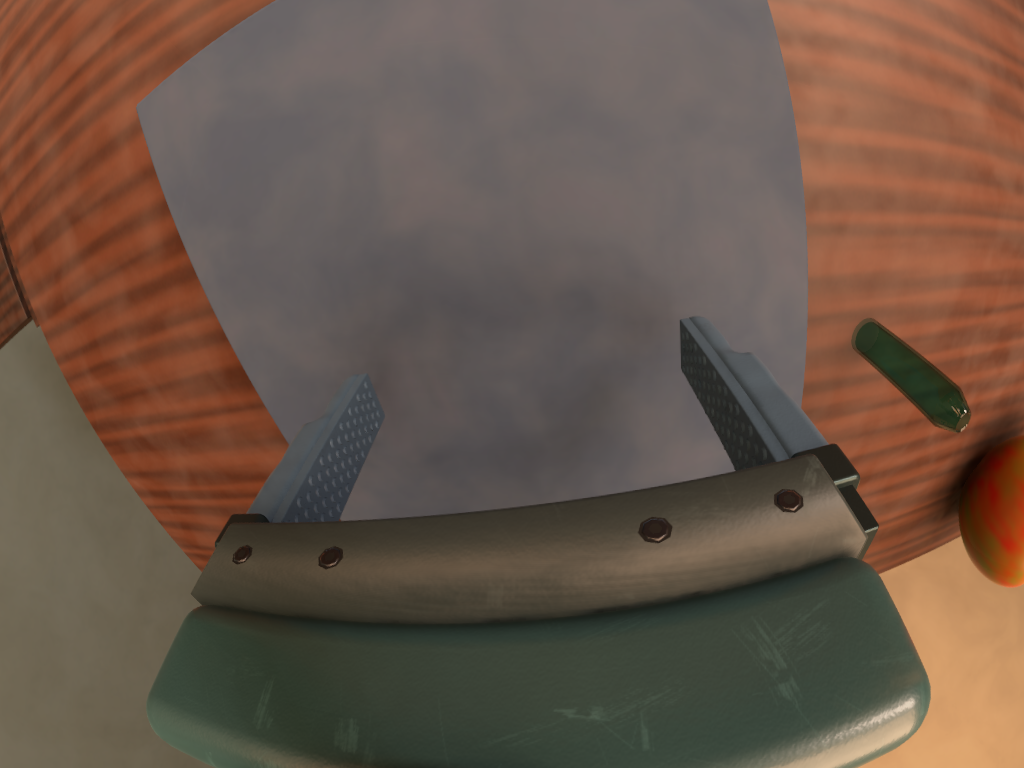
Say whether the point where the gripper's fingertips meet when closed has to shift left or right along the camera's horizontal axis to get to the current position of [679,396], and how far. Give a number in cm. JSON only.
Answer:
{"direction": "right", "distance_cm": 7.0}

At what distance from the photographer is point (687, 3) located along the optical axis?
10.3 cm

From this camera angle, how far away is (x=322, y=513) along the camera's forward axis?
0.111 meters

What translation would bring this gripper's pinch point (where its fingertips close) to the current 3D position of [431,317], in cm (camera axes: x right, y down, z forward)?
(-3.5, -2.1, 1.8)

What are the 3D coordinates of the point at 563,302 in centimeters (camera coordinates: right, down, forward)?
(2.0, -3.1, 16.5)

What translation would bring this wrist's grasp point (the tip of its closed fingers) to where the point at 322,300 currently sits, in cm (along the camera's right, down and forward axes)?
(-8.2, -2.9, 1.5)

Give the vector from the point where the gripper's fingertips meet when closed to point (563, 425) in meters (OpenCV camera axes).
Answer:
(0.019, 0.023, 0.042)

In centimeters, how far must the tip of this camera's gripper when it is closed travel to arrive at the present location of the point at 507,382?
3.3

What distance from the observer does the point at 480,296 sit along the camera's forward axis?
0.165 metres

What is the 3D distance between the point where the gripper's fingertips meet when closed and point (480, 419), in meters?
0.050

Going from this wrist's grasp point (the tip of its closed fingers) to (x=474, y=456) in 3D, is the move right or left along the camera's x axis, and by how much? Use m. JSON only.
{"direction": "left", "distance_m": 0.021}

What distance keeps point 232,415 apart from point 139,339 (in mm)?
85

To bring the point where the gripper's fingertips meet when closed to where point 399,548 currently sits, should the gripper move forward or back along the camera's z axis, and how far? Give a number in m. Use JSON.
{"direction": "back", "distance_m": 0.089}

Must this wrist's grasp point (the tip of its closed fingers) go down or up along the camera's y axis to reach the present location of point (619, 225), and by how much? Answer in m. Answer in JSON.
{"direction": "up", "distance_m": 0.052}

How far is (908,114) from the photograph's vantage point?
4.99 inches

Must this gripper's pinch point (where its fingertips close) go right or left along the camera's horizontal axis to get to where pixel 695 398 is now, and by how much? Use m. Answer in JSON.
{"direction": "right", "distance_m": 0.078}

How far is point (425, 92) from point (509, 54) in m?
0.031

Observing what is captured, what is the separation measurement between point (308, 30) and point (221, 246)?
96 mm

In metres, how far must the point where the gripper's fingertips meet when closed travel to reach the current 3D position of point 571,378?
0.036

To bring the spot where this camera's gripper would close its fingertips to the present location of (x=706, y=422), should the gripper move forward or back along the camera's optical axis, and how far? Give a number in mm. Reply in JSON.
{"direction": "forward", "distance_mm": 39}
